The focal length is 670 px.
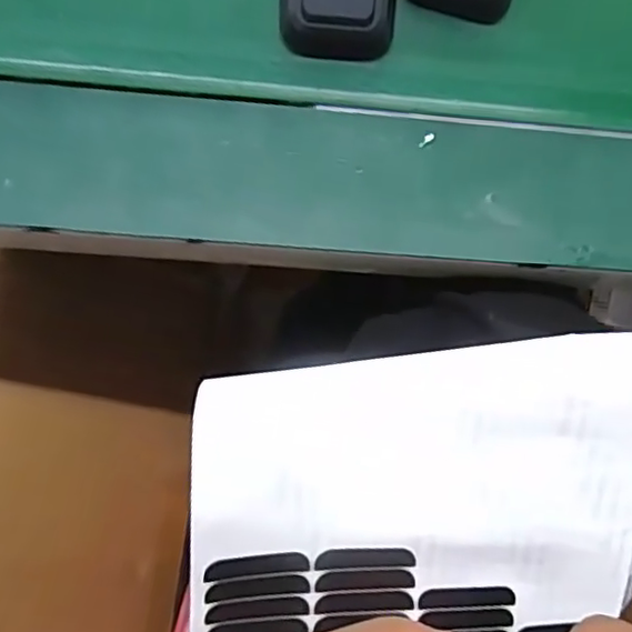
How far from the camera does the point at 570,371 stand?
233 millimetres

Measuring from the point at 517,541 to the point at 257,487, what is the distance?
101 mm

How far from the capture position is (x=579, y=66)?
0.818 ft

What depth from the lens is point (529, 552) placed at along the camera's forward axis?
0.823 feet

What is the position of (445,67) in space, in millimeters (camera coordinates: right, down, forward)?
(51, -97, 252)

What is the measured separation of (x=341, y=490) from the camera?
240 mm

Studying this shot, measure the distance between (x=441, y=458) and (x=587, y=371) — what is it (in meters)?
0.061

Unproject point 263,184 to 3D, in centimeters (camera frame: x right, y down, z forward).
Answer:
(-1.8, -4.6, 23.6)

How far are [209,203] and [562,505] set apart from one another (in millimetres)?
170

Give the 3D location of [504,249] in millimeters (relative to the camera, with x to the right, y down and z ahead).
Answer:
(69, -24, 238)

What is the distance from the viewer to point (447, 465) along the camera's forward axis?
0.240m

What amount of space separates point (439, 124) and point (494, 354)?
0.283 ft

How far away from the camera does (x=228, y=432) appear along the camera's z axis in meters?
0.232

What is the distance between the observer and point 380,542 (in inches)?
9.74

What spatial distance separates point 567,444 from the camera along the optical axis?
0.237 meters

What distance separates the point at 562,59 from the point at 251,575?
22.7cm

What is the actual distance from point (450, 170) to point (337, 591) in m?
0.161

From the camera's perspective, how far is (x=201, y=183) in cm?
23.8
